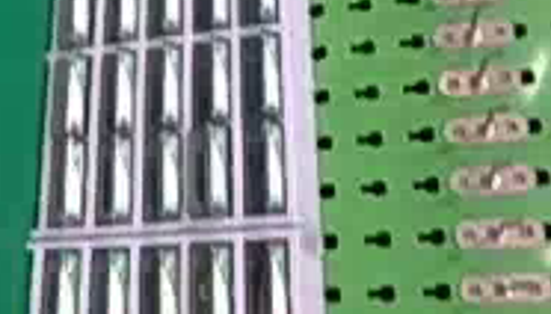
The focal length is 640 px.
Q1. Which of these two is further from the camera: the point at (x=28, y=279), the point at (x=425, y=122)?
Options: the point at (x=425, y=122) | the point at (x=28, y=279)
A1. the point at (x=425, y=122)

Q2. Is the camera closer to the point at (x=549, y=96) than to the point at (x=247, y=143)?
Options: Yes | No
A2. No

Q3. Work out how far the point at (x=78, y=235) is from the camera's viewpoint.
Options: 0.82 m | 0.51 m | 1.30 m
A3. 0.51 m

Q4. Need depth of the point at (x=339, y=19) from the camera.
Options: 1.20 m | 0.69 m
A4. 0.69 m

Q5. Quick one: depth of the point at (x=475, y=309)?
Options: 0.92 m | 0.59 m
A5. 0.59 m

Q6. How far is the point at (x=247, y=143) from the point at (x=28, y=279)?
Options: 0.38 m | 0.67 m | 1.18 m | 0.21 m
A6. 0.21 m

